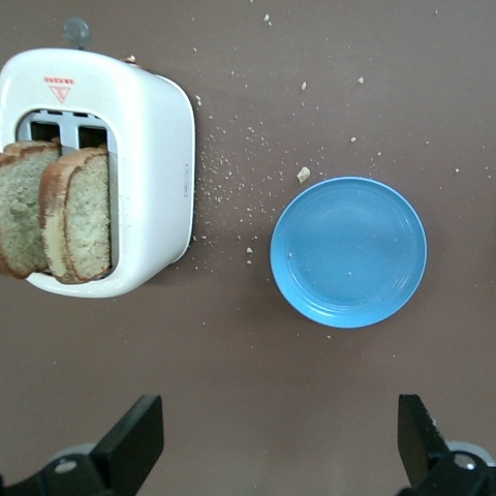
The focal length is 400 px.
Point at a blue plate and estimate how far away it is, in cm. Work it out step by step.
Location: (348, 252)
Opposite edges: (271, 252), (426, 252)
Span in pixels = 426 - 271 = 155 px
Real span ≈ 19.6 cm
Depth = focal length × real span / span in pixels = 400 × 19.6 / 155 = 50.6 cm
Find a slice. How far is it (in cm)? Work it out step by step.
Location: (6, 178)
Opposite edges: (4, 272), (18, 142)
Span in pixels = √((18 - 4)² + (272 - 142)²) = 131 px
Real span ≈ 10.4 cm
Depth = focal length × real span / span in pixels = 400 × 10.4 / 131 = 31.8 cm
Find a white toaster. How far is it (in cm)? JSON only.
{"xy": [89, 98], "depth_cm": 33.4}
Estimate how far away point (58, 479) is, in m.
0.10
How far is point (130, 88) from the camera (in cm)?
33.9
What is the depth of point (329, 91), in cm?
48.1
